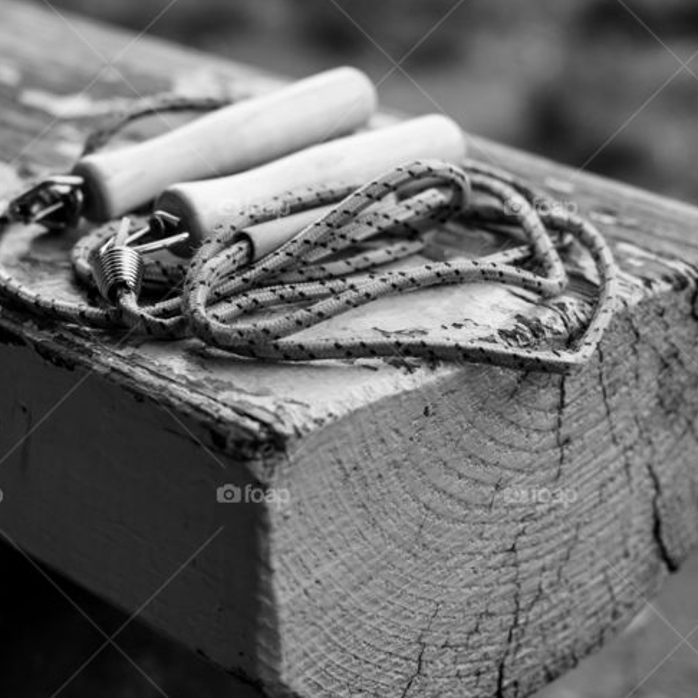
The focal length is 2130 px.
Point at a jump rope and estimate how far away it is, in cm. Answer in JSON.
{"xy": [296, 233], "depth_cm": 83.7}
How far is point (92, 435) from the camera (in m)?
0.775
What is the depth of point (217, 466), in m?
0.724
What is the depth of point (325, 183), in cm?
86.4
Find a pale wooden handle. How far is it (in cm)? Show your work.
Position in the image: (310, 171)
Opposite edges: (158, 208), (460, 131)
Apparent size = √((460 - 158)² + (208 - 131)²) = 312 px
Actual size ≈ 12.7 cm
Distance = focal length · actual size / apparent size = 2130 · 12.7 / 312 = 86.7 cm
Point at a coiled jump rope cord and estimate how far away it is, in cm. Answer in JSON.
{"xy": [336, 269], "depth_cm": 82.5}
